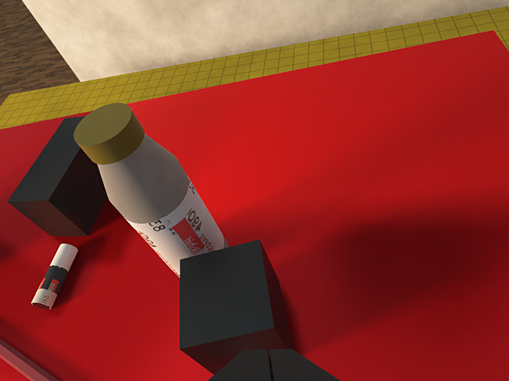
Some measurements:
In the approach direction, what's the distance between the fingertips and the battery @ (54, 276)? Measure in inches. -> It's 7.2 inches.
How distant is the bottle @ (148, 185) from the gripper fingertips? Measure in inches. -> I estimate 4.5 inches.
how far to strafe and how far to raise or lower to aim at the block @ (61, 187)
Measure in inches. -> Slide 6.1 inches left and 2.0 inches up.
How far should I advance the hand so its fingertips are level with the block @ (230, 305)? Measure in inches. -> About 3.3 inches.
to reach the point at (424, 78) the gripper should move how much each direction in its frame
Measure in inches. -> I'd say 6.0 inches right, 5.8 inches up and 9.2 inches forward.
